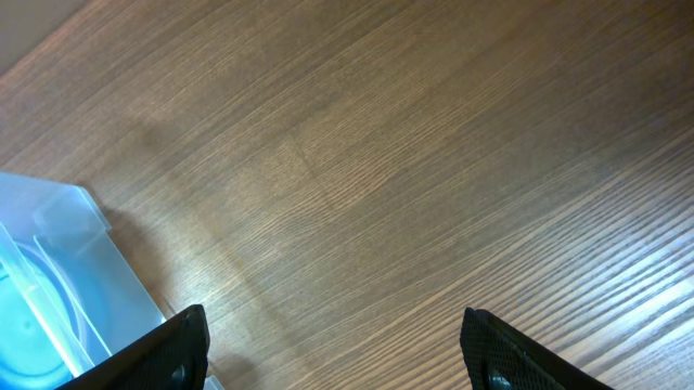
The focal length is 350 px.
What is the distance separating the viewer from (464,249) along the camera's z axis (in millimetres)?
347

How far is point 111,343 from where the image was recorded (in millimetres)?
305

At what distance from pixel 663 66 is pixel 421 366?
36.9 cm

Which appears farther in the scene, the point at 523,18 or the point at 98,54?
the point at 98,54

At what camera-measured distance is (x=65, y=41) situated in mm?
425

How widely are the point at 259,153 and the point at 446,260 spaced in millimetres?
225

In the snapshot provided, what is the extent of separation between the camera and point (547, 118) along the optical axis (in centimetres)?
34.2

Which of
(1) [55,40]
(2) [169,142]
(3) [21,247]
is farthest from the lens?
(1) [55,40]

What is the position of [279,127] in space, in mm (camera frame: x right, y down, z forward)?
(-70, -72, 381)

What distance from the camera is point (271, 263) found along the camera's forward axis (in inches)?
14.72

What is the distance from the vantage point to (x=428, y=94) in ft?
1.18

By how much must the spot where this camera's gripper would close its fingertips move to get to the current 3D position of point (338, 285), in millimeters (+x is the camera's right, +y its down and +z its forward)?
(-5, 59, 268)

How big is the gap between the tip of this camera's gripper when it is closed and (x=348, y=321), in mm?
281

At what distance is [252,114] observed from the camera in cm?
38.6

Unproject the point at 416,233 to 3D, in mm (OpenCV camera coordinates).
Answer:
(73, 40, 354)

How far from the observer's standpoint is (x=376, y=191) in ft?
1.19

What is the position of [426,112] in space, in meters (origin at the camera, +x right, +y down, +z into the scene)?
(0.085, -0.084, 0.359)

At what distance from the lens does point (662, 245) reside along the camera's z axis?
32.2 cm

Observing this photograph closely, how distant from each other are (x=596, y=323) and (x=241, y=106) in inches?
16.45

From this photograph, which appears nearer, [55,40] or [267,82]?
[267,82]

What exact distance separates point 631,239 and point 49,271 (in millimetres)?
516

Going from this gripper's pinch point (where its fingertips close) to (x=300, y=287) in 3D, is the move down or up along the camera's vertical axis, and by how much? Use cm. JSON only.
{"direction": "down", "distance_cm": 6.3}

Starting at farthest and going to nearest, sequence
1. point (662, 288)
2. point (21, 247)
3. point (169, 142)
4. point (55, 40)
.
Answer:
point (55, 40)
point (169, 142)
point (662, 288)
point (21, 247)

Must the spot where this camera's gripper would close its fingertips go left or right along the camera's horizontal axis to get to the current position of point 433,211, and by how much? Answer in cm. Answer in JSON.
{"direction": "right", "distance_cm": 9.0}

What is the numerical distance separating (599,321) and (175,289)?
0.43m

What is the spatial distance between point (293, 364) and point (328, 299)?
7.8cm

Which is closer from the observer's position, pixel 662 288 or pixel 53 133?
pixel 662 288
